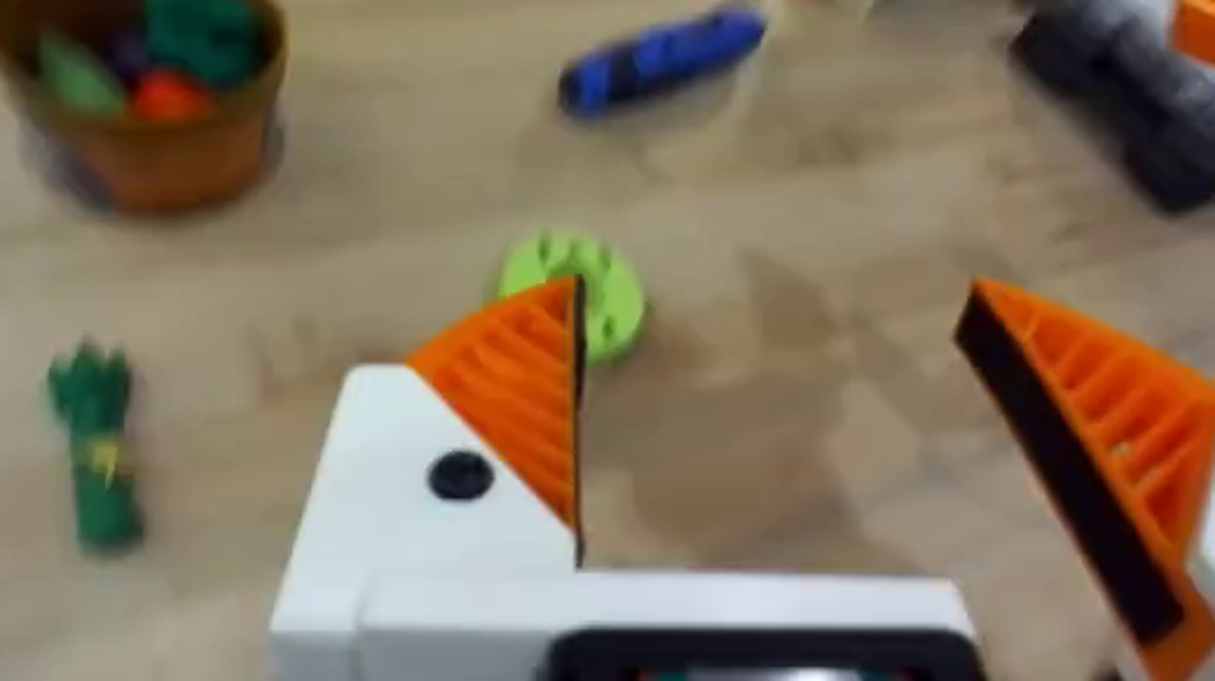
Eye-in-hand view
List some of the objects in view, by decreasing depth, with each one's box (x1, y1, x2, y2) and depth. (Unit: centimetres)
blue marker: [560, 7, 766, 117], 63.3 cm
green ring: [496, 229, 646, 363], 51.3 cm
red toy vegetable: [131, 70, 213, 122], 45.0 cm
green toy asparagus: [47, 342, 143, 552], 38.8 cm

